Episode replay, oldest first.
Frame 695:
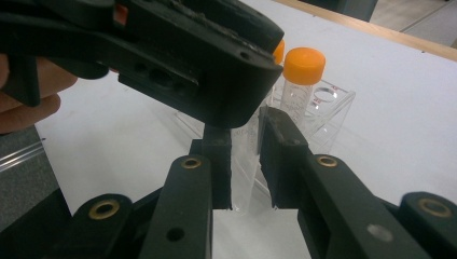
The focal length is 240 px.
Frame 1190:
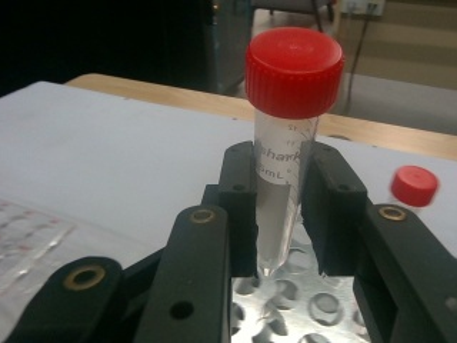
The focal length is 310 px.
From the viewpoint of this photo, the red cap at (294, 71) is 6.2cm away.
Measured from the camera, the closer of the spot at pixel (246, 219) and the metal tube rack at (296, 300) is the spot at pixel (246, 219).
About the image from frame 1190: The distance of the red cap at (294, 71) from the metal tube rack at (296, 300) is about 13.8cm.
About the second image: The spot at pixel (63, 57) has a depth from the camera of 115.1cm.
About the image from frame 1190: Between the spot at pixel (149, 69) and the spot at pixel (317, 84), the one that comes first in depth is the spot at pixel (317, 84).
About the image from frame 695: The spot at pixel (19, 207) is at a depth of 88.0cm.
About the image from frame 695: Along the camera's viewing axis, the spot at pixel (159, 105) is 28.5cm out.
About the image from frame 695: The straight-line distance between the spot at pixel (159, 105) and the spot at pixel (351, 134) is 22.0cm.
